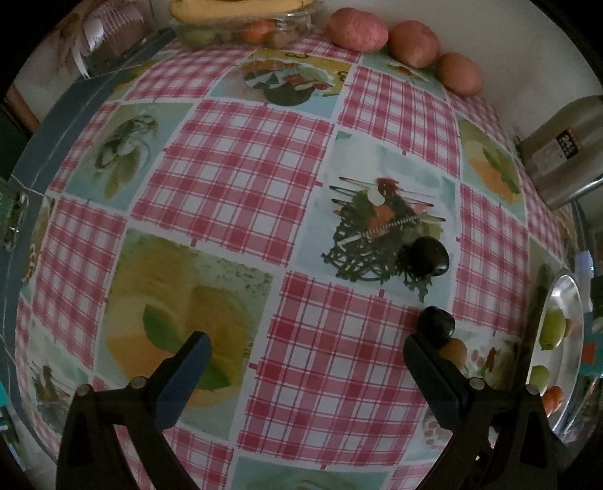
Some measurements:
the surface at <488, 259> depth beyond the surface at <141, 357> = 4.1 cm.
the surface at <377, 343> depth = 13.5 cm.
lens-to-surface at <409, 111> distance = 17.4 cm.
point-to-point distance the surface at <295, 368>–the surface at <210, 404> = 6.0 cm.
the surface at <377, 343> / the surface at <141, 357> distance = 15.5 cm.
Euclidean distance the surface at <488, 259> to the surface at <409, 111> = 16.0 cm.
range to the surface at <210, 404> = 11.6 cm.
